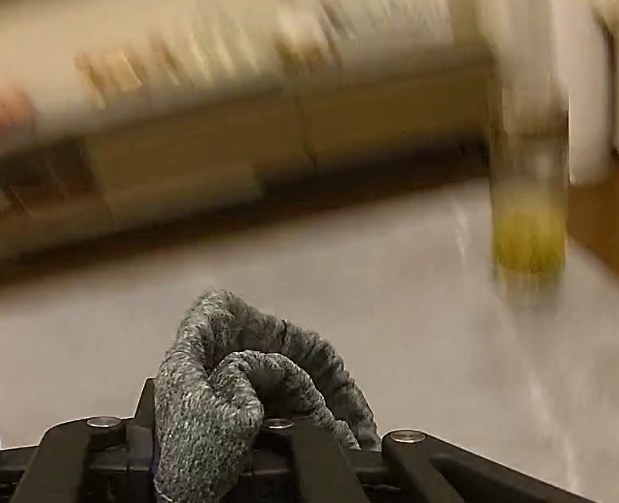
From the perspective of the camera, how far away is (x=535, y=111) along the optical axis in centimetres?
40.8

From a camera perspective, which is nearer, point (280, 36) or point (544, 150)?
point (544, 150)

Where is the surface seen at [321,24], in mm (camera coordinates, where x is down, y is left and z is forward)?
(-700, -56, 1734)

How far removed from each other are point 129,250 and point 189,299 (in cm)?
118.8

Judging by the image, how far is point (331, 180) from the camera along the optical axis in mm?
1692

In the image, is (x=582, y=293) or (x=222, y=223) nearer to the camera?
(x=582, y=293)

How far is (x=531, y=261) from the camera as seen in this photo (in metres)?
0.459

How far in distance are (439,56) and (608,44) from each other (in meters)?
0.589

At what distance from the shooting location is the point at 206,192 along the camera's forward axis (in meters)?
1.597

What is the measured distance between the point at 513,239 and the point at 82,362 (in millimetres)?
370

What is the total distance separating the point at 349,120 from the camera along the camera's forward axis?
1591mm

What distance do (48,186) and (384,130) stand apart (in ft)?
3.244

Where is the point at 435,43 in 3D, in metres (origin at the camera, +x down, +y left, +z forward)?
(-0.598, -0.385, 1.620)

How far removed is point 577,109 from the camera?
163.1cm

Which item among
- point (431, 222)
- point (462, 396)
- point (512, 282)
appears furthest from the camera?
point (431, 222)

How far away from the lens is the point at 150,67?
67.52 inches

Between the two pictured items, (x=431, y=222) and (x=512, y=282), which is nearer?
(x=512, y=282)

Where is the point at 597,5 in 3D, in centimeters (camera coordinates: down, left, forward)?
(-71.5, -88.7, 149.9)

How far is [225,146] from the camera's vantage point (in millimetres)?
1547

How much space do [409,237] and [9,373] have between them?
0.400m

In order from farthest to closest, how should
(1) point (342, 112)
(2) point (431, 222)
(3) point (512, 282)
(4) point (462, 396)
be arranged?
(1) point (342, 112)
(2) point (431, 222)
(3) point (512, 282)
(4) point (462, 396)

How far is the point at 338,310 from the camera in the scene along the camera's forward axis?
0.495 meters

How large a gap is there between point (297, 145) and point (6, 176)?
2.872 feet
